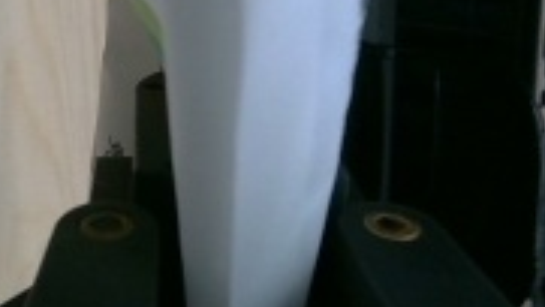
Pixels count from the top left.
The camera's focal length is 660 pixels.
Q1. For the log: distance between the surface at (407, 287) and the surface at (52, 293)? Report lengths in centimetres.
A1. The distance is about 3 cm.

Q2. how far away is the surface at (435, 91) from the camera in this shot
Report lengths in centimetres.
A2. The camera is 148 cm from the surface at (435, 91).

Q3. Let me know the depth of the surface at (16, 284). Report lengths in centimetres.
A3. It's 24 cm away.

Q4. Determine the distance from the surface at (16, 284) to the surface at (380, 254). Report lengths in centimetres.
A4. It comes to 20 cm.

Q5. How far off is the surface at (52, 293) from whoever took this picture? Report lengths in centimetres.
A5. 6 cm, roughly.

